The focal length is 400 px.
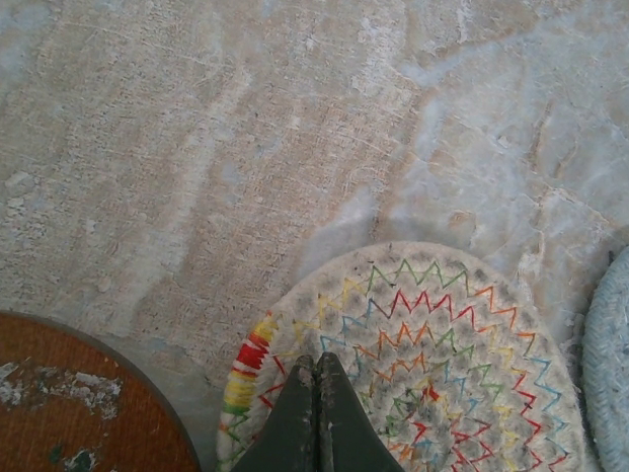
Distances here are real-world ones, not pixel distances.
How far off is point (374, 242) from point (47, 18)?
0.10m

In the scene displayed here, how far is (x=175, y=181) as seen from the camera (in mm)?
102

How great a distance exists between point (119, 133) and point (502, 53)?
135mm

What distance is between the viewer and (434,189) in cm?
12.6

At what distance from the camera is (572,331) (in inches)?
5.24

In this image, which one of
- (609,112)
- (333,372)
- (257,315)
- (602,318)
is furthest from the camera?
(609,112)

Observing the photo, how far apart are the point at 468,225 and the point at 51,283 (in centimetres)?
11.7

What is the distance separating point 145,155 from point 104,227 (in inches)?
0.82

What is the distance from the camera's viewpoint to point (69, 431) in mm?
76

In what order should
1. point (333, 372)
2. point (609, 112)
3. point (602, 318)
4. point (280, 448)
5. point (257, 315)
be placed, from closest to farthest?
point (280, 448), point (333, 372), point (257, 315), point (602, 318), point (609, 112)

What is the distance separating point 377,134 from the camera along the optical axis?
0.12 metres

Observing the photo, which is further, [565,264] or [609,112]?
[609,112]

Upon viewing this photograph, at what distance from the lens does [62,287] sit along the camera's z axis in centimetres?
9.0

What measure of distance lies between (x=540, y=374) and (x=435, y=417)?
0.118ft

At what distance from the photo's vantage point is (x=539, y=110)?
5.80 inches

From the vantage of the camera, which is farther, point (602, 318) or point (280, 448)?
point (602, 318)

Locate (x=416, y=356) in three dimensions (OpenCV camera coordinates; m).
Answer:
(0.027, 0.032, 0.106)

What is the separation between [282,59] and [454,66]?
6.2 cm

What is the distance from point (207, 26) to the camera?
0.11m

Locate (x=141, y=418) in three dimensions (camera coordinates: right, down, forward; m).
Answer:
(-0.035, 0.037, 0.080)

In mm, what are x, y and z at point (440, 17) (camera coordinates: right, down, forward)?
(45, -77, 141)

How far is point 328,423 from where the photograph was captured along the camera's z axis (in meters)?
0.06

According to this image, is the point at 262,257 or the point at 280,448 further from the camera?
the point at 262,257
